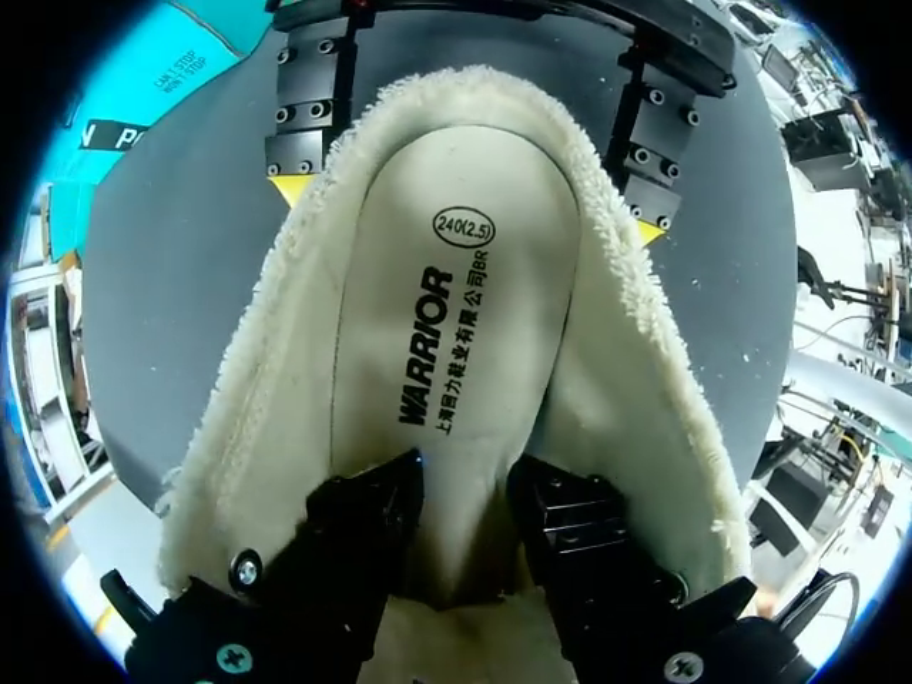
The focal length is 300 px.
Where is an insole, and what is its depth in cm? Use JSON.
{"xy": [463, 264], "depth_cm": 8.2}
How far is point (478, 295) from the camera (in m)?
0.084
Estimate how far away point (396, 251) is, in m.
0.082
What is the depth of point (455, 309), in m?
0.085
